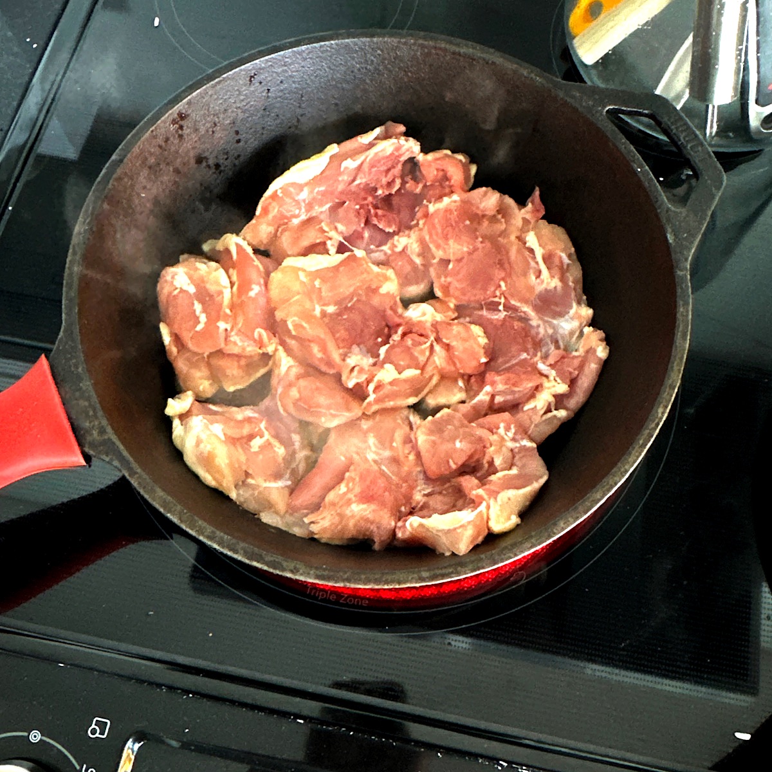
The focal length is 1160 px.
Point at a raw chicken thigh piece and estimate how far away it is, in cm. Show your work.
Location: (359, 201)
Endpoints: (243, 228), (472, 175)
Apparent size = sqrt((472 - 243)^2 + (228 - 175)^2) = 235 px
True size ≈ 11.0 cm
Depth = focal length * true size / apparent size = 1160 * 11.0 / 235 = 54.3 cm
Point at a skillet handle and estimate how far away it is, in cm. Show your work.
Location: (682, 141)
Endpoints: (585, 84), (707, 223)
Apparent size = sqrt((707 - 585)^2 + (223 - 84)^2) = 185 px
True size ≈ 7.5 cm
Depth = focal length * true size / apparent size = 1160 * 7.5 / 185 = 47.0 cm
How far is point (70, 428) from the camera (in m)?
0.435
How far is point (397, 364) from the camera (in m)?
0.508
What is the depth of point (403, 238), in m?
0.542
